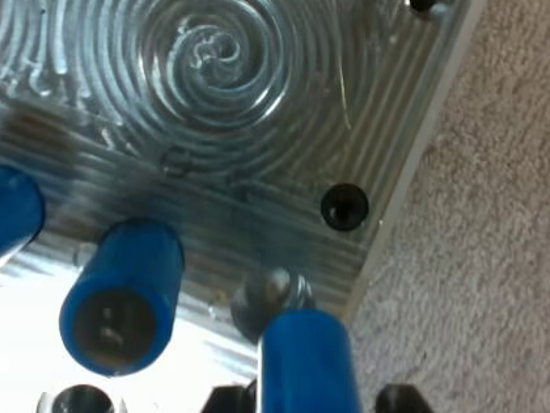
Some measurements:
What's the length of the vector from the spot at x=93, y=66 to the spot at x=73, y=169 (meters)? About 0.022 meters, straight-line.
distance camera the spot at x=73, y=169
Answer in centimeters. The camera is 16.7 centimeters from the spot at x=73, y=169.
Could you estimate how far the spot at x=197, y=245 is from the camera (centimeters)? About 17.2 centimeters.
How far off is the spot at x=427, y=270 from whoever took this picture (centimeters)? The camera is 23.8 centimeters from the spot at x=427, y=270.
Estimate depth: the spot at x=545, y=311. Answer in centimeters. The camera is 24.4 centimeters from the spot at x=545, y=311.
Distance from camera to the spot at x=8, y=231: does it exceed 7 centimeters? yes
